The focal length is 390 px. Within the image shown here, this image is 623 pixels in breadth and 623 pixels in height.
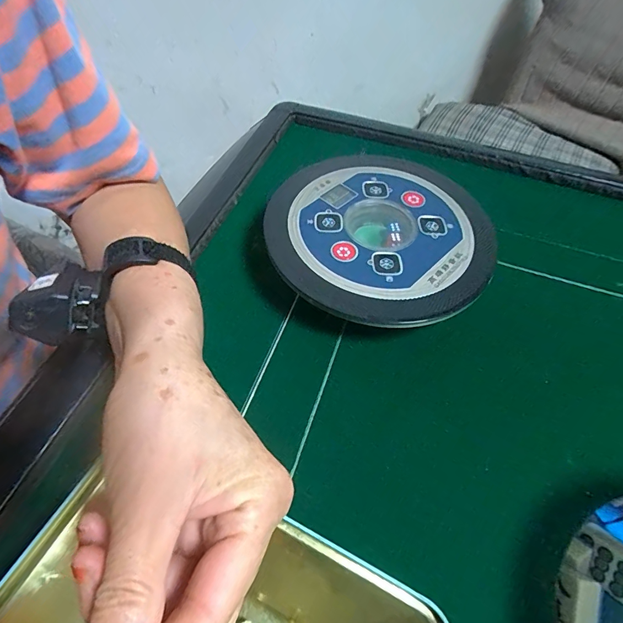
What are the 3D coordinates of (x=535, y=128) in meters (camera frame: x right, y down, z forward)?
(0.408, -0.334, 0.704)

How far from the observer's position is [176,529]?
0.143 metres

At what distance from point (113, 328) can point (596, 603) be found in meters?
0.366

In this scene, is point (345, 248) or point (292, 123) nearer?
point (345, 248)

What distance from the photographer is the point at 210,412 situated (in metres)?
0.165

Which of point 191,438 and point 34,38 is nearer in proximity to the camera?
point 191,438

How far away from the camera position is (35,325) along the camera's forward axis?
219 mm

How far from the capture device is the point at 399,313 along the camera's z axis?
0.278 metres

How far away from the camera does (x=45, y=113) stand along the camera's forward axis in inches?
9.69

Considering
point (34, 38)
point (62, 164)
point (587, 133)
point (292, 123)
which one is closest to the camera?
point (34, 38)

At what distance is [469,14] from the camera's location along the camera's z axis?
559 mm

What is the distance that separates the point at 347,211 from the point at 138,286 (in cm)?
18.1

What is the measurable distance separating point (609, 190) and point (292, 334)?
1.180 ft

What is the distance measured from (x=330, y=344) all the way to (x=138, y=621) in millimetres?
211

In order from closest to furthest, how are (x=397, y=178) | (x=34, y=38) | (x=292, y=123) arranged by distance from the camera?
1. (x=34, y=38)
2. (x=397, y=178)
3. (x=292, y=123)

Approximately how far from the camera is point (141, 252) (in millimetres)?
243

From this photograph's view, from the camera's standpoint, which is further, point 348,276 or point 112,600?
point 348,276

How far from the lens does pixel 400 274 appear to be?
0.290 meters

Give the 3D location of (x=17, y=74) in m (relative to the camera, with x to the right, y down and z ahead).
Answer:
(-0.172, -0.139, 0.226)

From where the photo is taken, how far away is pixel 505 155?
0.416 m

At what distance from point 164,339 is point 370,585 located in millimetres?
165

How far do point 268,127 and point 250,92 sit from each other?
0.308 metres

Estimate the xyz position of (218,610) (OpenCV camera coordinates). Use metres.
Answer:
(-0.033, 0.104, 0.134)
